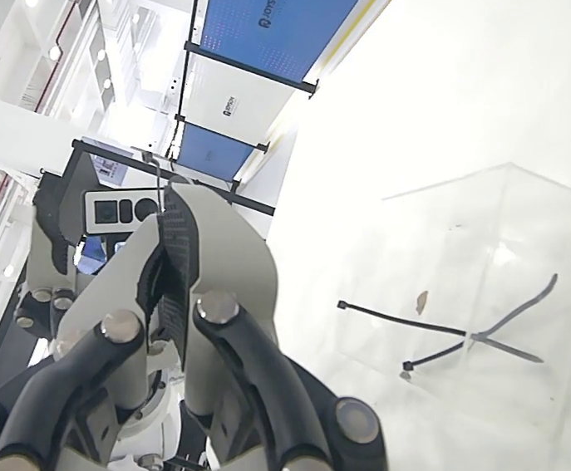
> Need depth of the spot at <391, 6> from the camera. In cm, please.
48.7 cm
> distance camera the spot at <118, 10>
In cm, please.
456.5 cm
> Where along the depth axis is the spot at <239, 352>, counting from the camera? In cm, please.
7.7 cm
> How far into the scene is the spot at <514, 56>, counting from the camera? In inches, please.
10.6 in
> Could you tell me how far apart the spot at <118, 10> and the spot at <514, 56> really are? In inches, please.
218.0 in
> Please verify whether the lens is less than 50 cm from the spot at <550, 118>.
Yes
